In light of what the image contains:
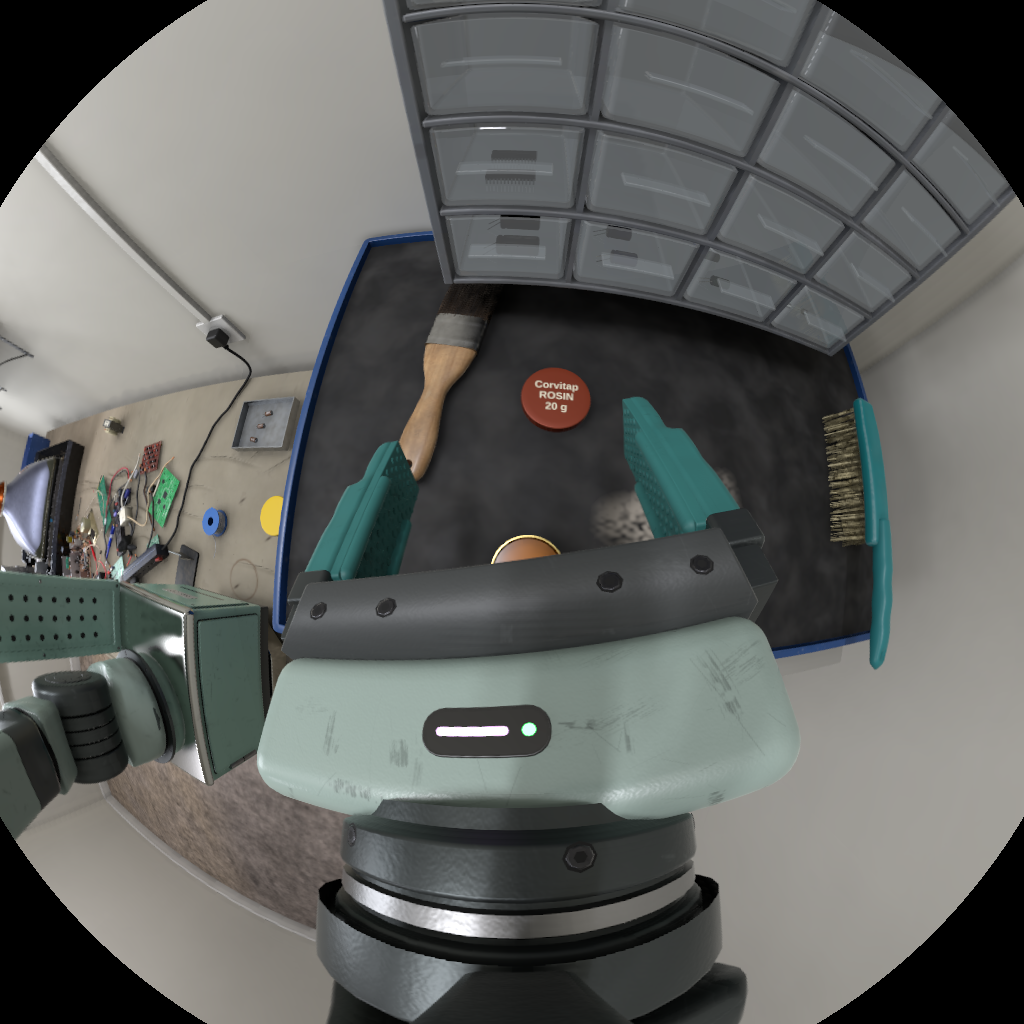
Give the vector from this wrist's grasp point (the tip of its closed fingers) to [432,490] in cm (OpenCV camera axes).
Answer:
(-6.6, 1.1, 14.0)

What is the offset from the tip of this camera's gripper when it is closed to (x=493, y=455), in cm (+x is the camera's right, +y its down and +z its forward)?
(-1.6, -1.8, 14.4)

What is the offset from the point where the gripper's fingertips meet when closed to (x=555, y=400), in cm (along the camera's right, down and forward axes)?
(3.6, -6.6, 14.2)

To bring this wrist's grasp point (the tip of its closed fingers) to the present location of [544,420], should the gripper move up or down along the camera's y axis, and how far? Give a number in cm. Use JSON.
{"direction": "up", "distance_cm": 4.7}

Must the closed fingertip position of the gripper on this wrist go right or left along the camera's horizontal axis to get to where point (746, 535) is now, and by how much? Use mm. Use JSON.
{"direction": "right", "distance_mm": 54}

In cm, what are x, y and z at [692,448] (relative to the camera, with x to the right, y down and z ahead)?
(5.6, -2.0, 10.1)

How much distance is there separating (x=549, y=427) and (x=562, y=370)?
5.7 centimetres

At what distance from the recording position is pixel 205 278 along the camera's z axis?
0.334m

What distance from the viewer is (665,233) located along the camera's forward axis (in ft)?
0.592

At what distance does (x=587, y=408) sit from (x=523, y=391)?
0.056 m

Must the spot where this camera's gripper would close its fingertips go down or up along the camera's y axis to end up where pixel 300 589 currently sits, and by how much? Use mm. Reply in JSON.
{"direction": "down", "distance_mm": 50}

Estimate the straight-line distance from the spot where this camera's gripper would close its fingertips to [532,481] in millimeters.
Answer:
141

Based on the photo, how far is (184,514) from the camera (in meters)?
0.558

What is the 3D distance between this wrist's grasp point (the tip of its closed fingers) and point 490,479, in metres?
0.142

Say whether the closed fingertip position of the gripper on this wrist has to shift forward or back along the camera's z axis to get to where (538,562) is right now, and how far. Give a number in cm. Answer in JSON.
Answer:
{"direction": "back", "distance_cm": 8.3}

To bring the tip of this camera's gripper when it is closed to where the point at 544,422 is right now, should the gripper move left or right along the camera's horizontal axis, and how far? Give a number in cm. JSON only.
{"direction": "right", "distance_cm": 2.6}

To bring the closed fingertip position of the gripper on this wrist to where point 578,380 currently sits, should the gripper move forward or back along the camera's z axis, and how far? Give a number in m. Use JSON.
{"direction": "forward", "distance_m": 0.145}

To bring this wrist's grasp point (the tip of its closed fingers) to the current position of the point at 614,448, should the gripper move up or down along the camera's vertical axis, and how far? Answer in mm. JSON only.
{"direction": "up", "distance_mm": 26}

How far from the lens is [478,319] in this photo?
11.80 inches

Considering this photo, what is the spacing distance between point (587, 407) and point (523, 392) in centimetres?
5.6
